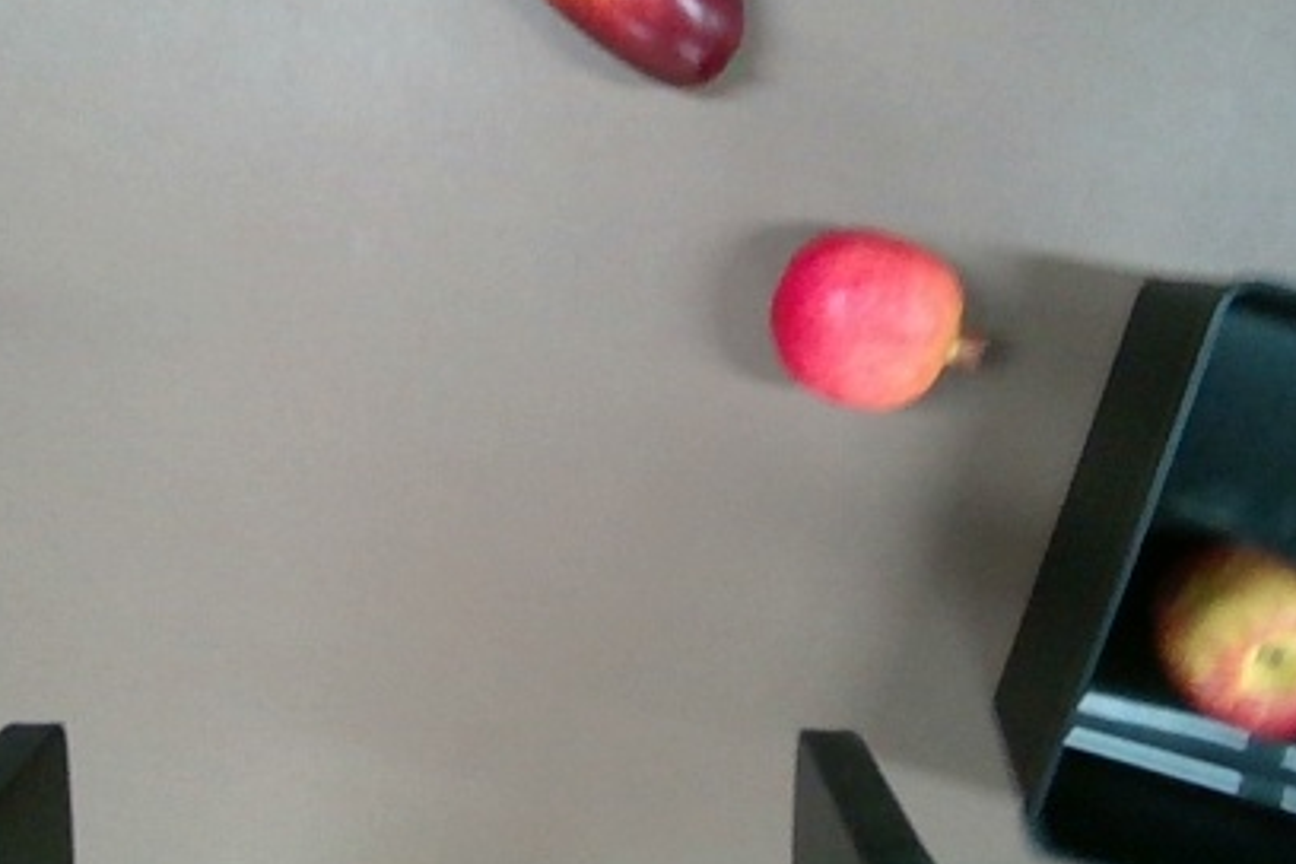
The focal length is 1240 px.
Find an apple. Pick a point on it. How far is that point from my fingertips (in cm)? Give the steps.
Where the fingertips would meet: pixel (431, 793), depth: about 16.4 cm
Apple: pixel (1256, 640), depth: about 49.6 cm
Ahead = object depth - fingertip depth = 49.6 - 16.4 = 33.2 cm
Right of the fingertips: about 31.4 cm
Down from the fingertips: about 6.5 cm
Distance = sqrt(ahead^2 + right^2 + down^2) = sqrt(33.2^2 + 31.4^2 + 6.5^2) = 46.2 cm
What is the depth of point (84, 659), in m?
0.65
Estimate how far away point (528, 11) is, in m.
0.56
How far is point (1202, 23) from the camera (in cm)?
52.2
